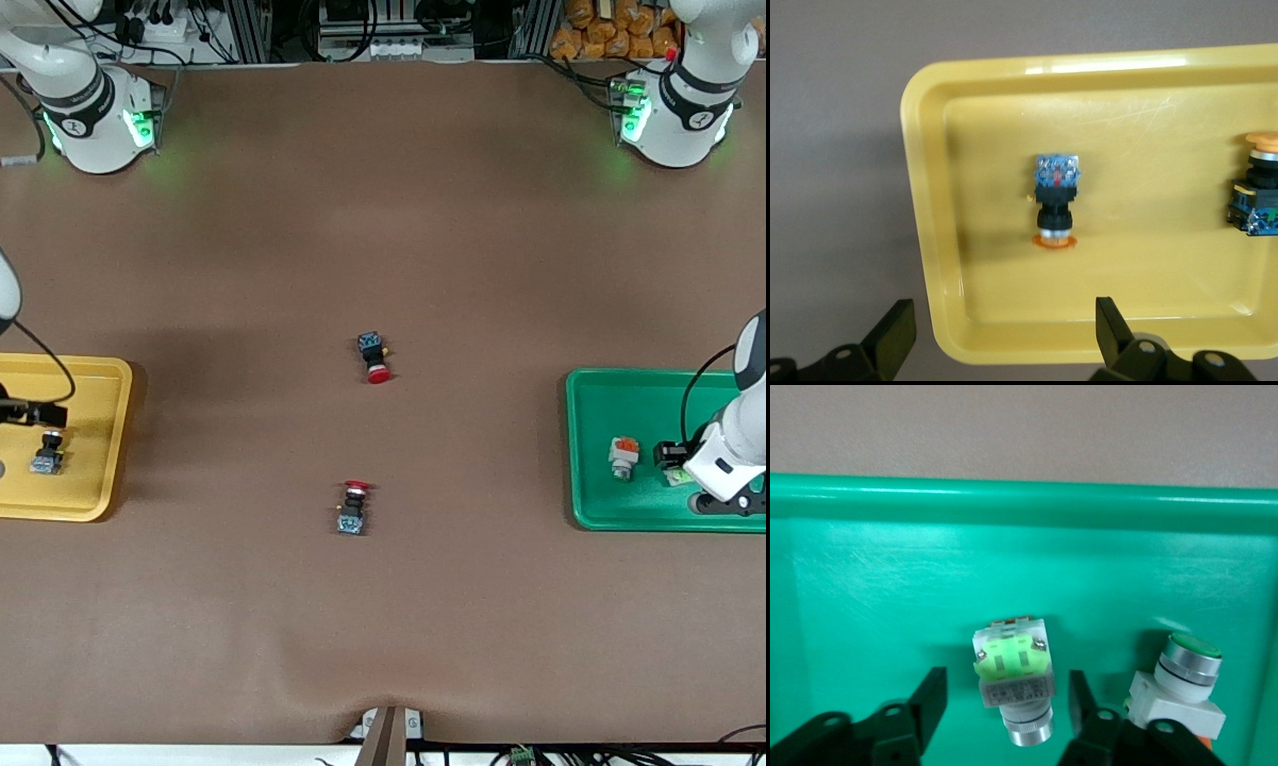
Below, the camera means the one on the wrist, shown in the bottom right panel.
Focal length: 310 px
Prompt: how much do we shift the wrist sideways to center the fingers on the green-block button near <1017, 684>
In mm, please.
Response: right: 6 mm

